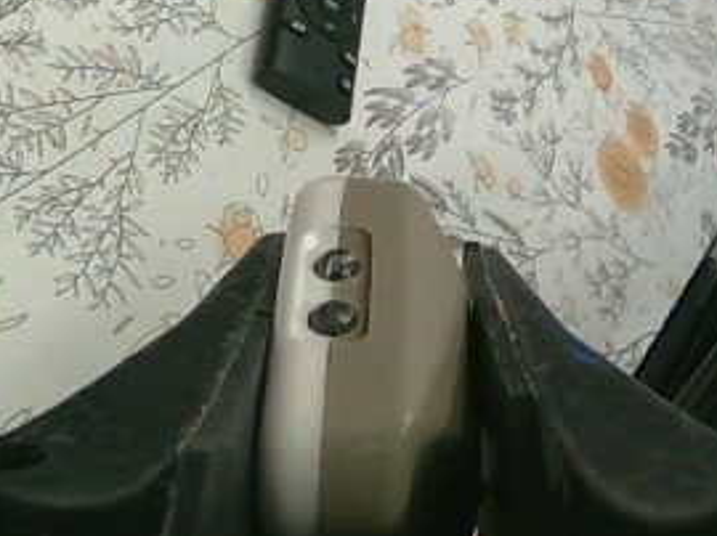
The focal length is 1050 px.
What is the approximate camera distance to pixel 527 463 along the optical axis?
0.080 metres

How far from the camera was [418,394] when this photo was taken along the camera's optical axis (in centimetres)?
9.9

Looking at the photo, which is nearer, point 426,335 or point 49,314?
point 426,335

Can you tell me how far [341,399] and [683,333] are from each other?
0.429m

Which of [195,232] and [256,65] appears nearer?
[195,232]

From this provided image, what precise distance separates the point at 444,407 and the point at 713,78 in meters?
0.560

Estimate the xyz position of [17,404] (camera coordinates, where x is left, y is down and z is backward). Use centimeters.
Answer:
(8.6, 3.4, -27.0)

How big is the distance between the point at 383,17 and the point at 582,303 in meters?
0.149

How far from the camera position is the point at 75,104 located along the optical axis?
0.305 meters

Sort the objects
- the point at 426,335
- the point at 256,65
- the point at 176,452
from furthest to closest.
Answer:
the point at 256,65 → the point at 426,335 → the point at 176,452

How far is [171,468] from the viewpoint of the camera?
0.074 meters

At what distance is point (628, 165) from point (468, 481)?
1.388ft

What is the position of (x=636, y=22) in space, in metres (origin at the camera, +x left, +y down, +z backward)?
(-0.155, -0.136, -0.564)

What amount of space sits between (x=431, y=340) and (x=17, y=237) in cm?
20.3

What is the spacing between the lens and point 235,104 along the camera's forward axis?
0.347 meters

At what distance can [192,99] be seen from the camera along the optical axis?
1.100 feet

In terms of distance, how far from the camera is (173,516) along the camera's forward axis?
6.7cm

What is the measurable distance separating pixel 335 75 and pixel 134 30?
74mm

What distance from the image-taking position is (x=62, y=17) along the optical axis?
1.016 feet

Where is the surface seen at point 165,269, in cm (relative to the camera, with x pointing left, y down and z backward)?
(5.6, 0.0, -31.1)

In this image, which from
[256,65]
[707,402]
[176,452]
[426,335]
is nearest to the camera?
[176,452]

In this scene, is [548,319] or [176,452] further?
[548,319]

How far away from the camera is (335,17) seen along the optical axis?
1.217 ft
